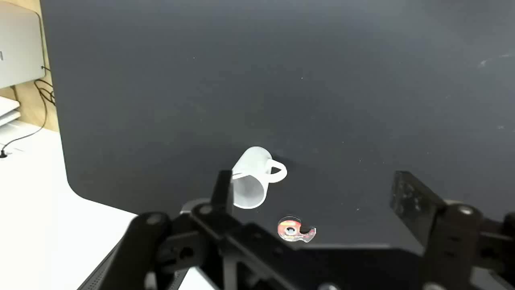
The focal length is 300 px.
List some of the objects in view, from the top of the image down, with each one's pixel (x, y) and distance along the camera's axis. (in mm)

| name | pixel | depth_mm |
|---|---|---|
| white box | [21, 59] | 1567 |
| white mug | [253, 172] | 553 |
| red tape dispenser | [289, 228] | 731 |

